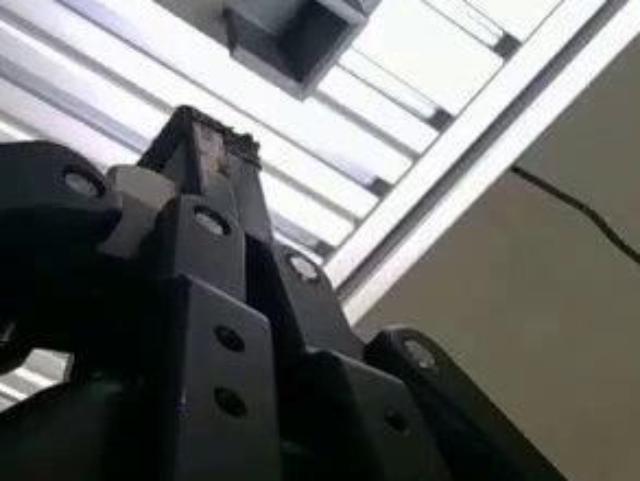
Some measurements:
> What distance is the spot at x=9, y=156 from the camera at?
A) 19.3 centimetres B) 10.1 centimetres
B)
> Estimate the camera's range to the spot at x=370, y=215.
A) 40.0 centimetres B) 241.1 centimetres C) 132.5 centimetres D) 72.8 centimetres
A)
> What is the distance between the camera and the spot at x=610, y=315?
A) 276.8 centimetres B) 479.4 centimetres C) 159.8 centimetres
C)
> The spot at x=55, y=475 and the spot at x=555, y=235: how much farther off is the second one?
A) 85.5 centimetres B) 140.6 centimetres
B)
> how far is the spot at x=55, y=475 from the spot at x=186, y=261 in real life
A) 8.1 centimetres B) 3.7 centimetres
B)
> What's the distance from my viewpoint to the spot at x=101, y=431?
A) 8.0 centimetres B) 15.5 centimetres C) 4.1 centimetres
A)
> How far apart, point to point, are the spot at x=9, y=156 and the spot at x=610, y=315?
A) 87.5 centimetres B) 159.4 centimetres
B)
